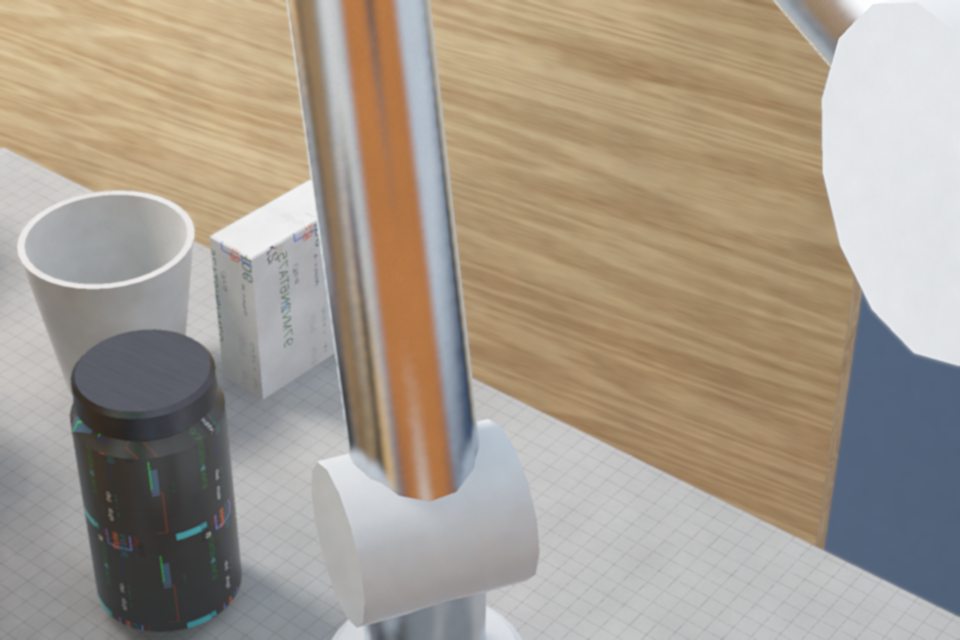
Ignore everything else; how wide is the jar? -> About 0.060 m across.
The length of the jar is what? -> I make the jar about 0.128 m.
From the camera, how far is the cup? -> Somewhere near 0.951 m.
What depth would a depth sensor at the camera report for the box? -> The depth is 0.910 m.
